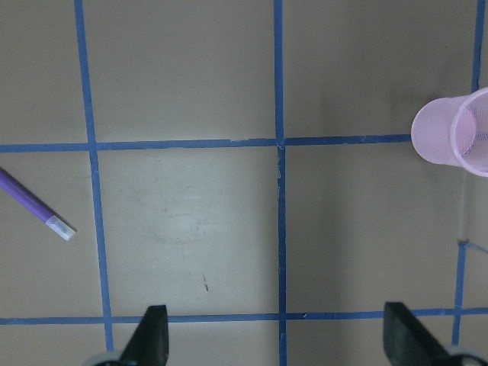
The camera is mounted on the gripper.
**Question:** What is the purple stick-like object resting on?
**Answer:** It is resting on a grey surface marked with blue lines.

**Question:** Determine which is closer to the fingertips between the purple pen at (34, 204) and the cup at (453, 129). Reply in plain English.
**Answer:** The cup sits closer.

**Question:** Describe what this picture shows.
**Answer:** A grey surface with a grid of blue lines holds a pink cup on the right and a purple pen-like object on the left, with dark gripper tips at the bottom edge.

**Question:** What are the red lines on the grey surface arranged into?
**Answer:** The lines are blue, forming a grid.

